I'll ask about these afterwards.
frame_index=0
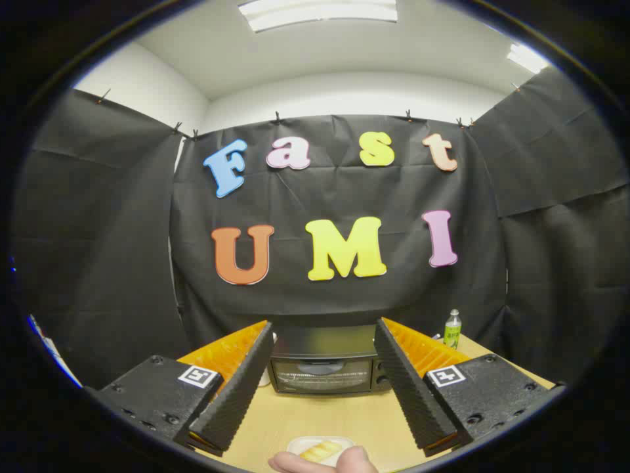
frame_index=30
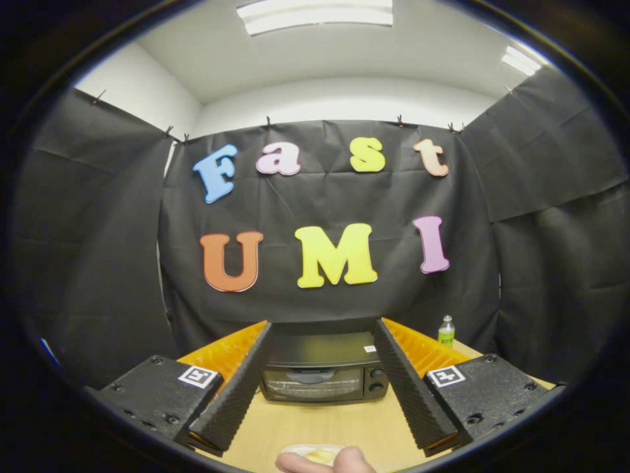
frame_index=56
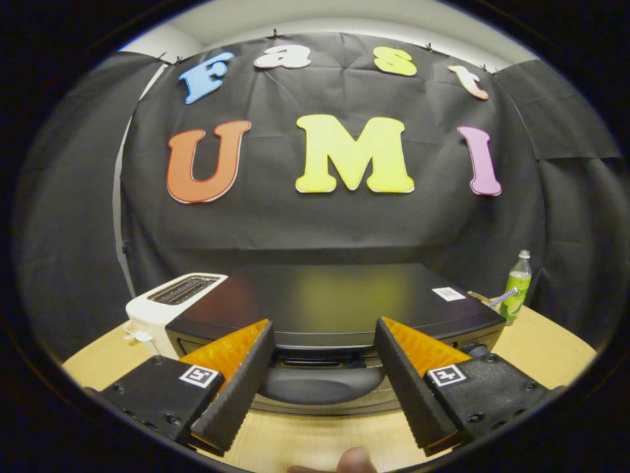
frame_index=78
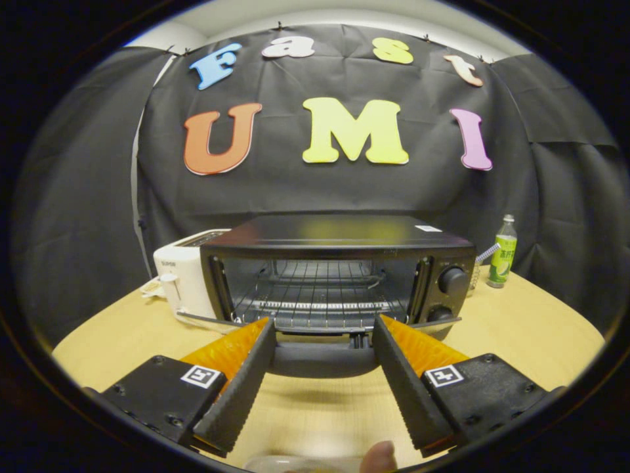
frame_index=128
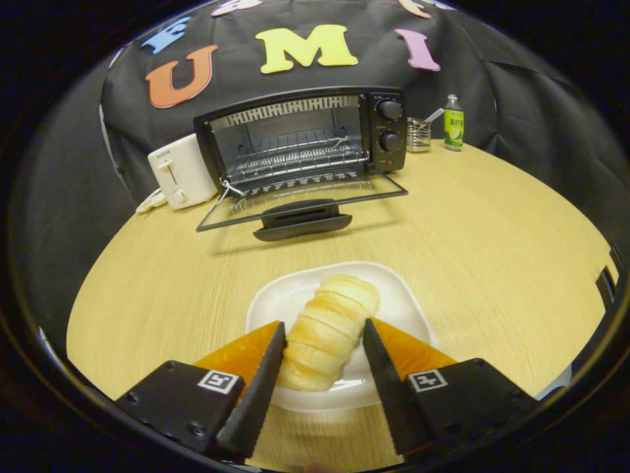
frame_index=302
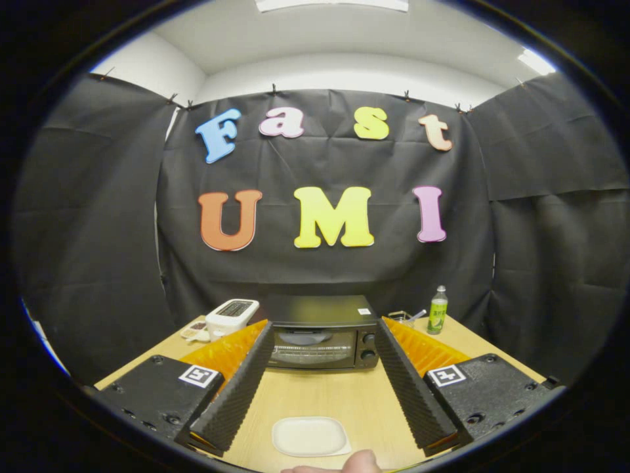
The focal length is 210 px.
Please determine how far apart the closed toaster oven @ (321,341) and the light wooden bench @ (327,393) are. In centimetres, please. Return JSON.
{"value_cm": 15.7}

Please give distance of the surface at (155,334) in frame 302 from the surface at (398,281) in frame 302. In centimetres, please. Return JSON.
{"value_cm": 123.8}

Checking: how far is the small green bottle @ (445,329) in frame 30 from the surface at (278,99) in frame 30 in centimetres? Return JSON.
{"value_cm": 248.6}

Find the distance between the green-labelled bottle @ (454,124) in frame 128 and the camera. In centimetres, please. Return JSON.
{"value_cm": 41.7}

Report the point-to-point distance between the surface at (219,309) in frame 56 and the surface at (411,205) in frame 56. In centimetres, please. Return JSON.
{"value_cm": 56.8}

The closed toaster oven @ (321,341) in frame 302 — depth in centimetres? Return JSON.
{"value_cm": 45.3}

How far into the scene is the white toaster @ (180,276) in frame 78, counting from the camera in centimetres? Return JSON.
{"value_cm": 27.1}

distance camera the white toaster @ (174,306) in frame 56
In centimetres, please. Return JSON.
{"value_cm": 24.2}

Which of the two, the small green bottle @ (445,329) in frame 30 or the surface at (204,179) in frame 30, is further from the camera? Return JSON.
{"value": "surface at (204,179) in frame 30"}

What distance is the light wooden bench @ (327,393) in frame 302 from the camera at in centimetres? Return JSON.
{"value_cm": 36.4}

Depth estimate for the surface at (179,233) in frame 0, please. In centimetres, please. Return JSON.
{"value_cm": 97.4}

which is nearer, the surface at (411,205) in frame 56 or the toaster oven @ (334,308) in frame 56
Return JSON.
{"value": "toaster oven @ (334,308) in frame 56"}

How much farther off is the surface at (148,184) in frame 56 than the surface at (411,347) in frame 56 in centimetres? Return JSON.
{"value_cm": 47.4}

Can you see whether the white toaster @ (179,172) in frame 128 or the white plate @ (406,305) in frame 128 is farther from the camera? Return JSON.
{"value": "white toaster"}

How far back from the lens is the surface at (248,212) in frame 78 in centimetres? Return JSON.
{"value_cm": 65.7}

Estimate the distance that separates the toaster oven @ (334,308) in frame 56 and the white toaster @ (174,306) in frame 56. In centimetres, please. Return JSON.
{"value_cm": 22.6}

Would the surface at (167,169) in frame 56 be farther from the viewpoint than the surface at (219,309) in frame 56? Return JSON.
{"value": true}

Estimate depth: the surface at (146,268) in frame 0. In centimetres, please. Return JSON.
{"value_cm": 78.5}

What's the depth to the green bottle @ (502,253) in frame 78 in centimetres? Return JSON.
{"value_cm": 36.3}

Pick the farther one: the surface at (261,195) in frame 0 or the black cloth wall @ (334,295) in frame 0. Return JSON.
{"value": "surface at (261,195) in frame 0"}

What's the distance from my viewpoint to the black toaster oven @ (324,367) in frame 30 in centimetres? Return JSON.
{"value_cm": 40.7}

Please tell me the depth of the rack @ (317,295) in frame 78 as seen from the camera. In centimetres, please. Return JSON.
{"value_cm": 36.2}

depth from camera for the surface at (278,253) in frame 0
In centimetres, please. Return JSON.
{"value_cm": 96.4}

